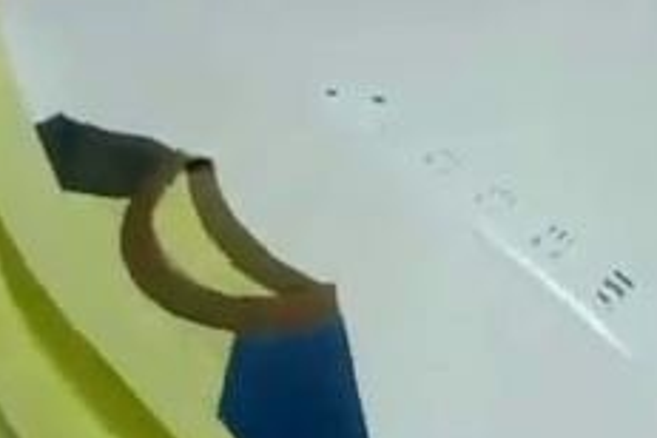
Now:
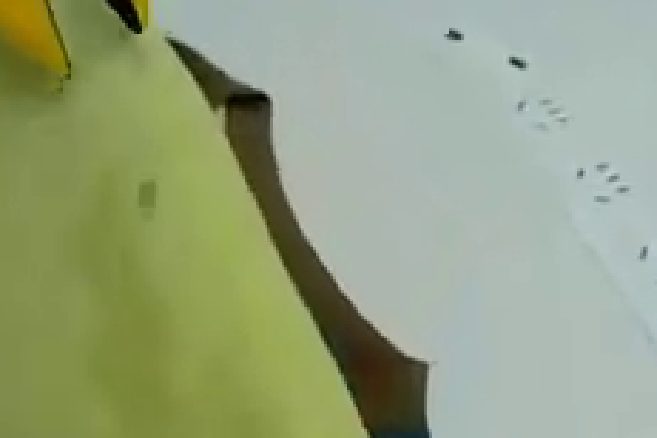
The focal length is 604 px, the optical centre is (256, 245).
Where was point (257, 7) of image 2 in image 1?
[191, 105]
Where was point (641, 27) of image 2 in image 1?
[480, 47]
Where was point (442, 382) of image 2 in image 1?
[346, 297]
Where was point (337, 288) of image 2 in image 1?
[272, 260]
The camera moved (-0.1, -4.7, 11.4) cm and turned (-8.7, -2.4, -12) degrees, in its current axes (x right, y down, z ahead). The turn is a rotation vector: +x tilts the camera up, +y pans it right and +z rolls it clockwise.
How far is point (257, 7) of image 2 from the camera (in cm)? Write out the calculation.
In image 1: (191, 105)
Lens distortion: too large to triangulate
Estimated depth: about 27.3 cm
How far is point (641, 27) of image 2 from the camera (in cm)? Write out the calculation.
In image 1: (480, 47)
Lens distortion: too large to triangulate
Estimated depth: about 30.0 cm
